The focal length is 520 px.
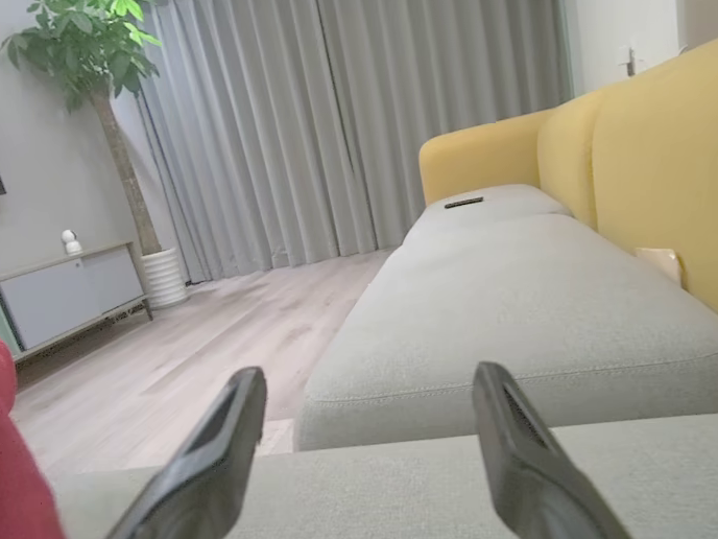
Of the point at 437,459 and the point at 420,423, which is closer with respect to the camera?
the point at 437,459

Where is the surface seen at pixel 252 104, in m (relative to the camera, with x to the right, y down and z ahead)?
(-0.765, -1.162, 3.886)

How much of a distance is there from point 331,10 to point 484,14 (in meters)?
1.00

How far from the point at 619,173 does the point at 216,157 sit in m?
3.33

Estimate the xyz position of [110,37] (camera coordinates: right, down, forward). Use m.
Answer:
(-1.463, -1.355, 3.216)

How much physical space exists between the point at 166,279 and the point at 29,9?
173.8 centimetres

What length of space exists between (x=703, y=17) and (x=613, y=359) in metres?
1.34

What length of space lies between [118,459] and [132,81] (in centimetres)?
270.5

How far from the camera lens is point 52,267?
251.6 cm

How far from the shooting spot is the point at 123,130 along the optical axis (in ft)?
12.36

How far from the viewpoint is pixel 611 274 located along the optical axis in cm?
80.6

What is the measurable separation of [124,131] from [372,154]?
1.76 m

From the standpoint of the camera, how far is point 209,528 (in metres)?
0.07

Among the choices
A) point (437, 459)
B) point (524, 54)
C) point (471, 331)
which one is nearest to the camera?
point (437, 459)

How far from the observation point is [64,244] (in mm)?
3100

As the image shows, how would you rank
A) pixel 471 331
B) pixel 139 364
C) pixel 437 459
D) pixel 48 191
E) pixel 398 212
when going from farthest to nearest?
pixel 398 212, pixel 48 191, pixel 139 364, pixel 471 331, pixel 437 459

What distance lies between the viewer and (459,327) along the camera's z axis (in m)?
0.70

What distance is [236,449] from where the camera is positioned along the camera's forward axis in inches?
3.34

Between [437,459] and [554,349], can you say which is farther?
[554,349]

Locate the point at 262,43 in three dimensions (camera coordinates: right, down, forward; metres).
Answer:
(-0.663, -1.540, 3.781)

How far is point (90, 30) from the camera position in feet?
10.31

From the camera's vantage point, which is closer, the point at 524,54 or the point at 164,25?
the point at 524,54

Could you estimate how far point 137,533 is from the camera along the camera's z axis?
0.218 ft
